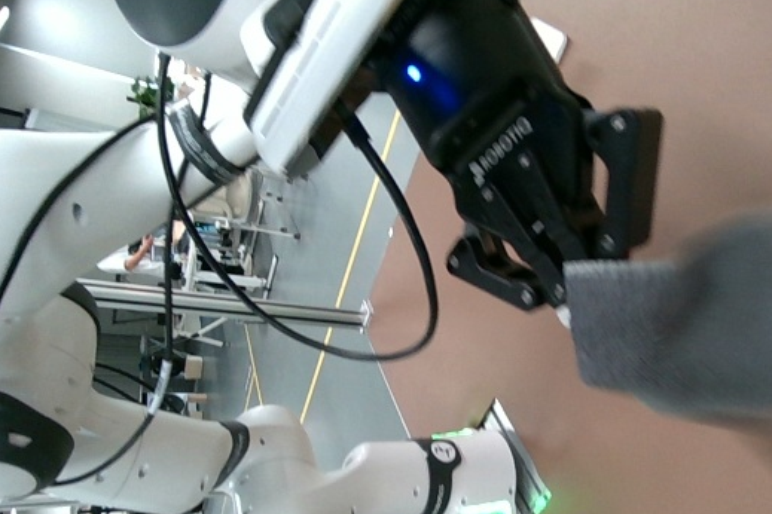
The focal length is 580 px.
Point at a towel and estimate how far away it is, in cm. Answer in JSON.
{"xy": [711, 324], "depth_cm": 27.6}
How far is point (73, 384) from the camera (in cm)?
51.0
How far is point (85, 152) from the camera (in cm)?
41.0
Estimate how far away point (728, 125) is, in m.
0.62
